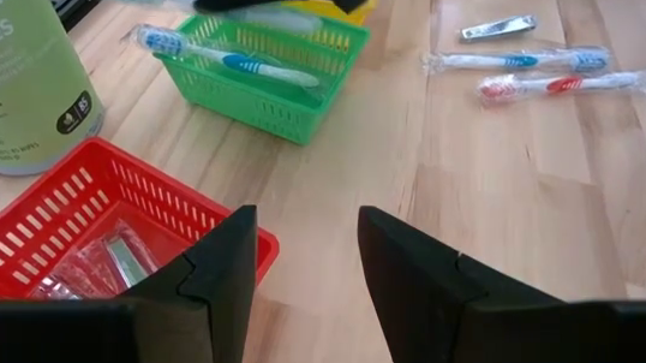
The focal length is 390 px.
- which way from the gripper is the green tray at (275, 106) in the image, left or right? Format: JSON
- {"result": "left"}
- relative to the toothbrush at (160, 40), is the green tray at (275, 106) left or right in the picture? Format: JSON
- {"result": "right"}
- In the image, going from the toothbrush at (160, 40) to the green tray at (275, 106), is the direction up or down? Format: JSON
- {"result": "down"}
